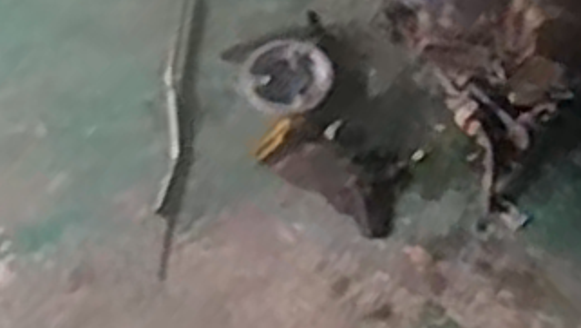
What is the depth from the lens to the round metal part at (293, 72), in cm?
163.8
